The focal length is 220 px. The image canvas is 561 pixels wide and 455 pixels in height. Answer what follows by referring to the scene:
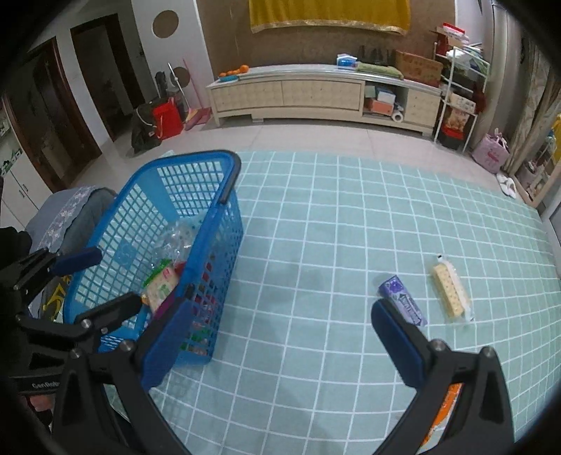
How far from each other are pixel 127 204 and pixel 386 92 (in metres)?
1.536

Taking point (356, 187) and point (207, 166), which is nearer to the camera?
point (207, 166)

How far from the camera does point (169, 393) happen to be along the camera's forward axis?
191 mm

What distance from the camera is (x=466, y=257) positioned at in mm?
257

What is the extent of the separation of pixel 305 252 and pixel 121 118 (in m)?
3.833

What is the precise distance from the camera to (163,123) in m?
1.416

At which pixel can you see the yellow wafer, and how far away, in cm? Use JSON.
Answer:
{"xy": [450, 292], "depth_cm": 21.9}

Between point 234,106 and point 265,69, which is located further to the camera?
point 234,106

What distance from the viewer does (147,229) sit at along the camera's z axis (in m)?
0.287

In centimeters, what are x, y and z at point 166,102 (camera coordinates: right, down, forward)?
(-95.5, -111.6, 133.2)

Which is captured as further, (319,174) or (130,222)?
(319,174)

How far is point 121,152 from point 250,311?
2320 millimetres

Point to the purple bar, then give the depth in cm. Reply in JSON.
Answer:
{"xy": [403, 300], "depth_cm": 22.1}

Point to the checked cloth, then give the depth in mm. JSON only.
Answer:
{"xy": [315, 252], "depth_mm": 295}

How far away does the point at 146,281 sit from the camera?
0.895ft

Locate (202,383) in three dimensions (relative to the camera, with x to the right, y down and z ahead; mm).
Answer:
(-95, 176, 202)

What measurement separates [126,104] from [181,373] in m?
3.756

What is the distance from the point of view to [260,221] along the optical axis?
1.102ft

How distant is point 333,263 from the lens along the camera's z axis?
28.2cm

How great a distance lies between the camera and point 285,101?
1270mm
